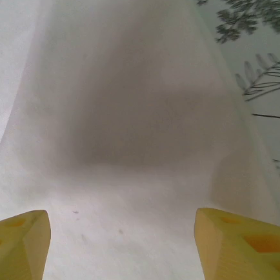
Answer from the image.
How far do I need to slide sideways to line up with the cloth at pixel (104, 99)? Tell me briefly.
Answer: 0.3 inches left, roughly.
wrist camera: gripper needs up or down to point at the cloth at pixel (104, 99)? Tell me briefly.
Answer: Up, in its own frame.
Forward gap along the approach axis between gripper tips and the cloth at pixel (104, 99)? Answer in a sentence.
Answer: The cloth at pixel (104, 99) is 1.6 inches ahead.
